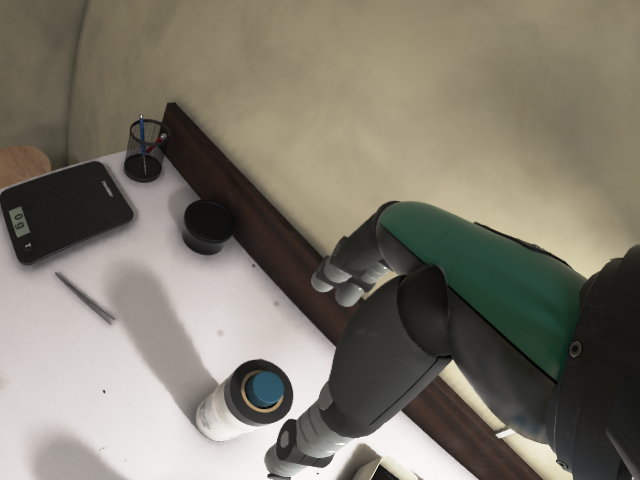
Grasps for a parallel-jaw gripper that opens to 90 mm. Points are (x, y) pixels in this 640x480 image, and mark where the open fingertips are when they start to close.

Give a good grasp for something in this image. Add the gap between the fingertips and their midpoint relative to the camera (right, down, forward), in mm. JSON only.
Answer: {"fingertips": [[232, 359], [283, 430]], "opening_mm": 84, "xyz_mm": [-59, 145, 272]}

